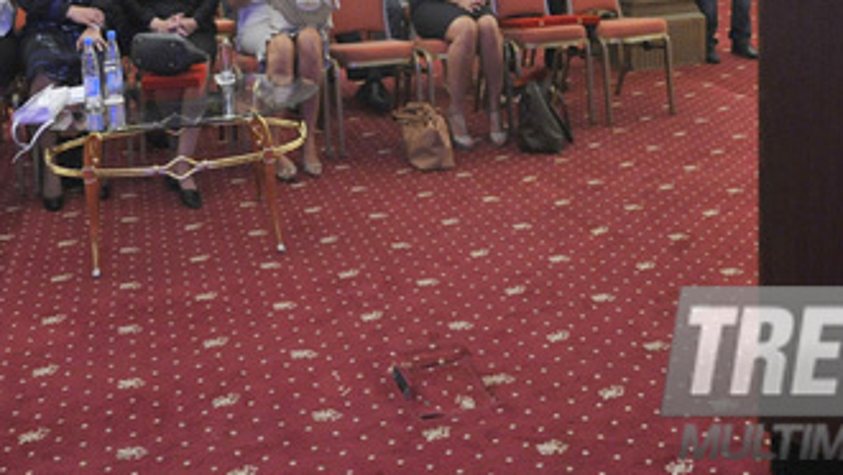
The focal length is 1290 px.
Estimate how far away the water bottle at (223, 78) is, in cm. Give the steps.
Opposite edges: (220, 41), (229, 116)
Physical span ≈ 28.6 cm
Apparent span = √((229 − 220)² + (116 − 41)²) = 76 px
Distance from the camera = focal length × physical span ÷ apparent span = 1290 × 28.6 ÷ 76 = 485.4 cm
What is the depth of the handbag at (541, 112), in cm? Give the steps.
Opposite edges: (540, 79), (540, 154)
Physical span ≈ 34.7 cm
Apparent span = 154 − 79 = 75 px
Distance from the camera = focal length × physical span ÷ apparent span = 1290 × 34.7 ÷ 75 = 596.8 cm
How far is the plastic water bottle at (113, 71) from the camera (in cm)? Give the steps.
Opposite edges: (111, 30), (115, 103)
Physical span ≈ 28.8 cm
Apparent span = √((115 − 111)² + (103 − 30)²) = 73 px
Distance from the camera = focal length × physical span ÷ apparent span = 1290 × 28.8 ÷ 73 = 508.9 cm
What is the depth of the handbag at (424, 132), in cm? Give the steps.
Opposite edges: (415, 101), (435, 171)
Physical span ≈ 32.7 cm
Apparent span = √((435 − 415)² + (171 − 101)²) = 73 px
Distance from the camera = focal length × physical span ÷ apparent span = 1290 × 32.7 ÷ 73 = 577.8 cm
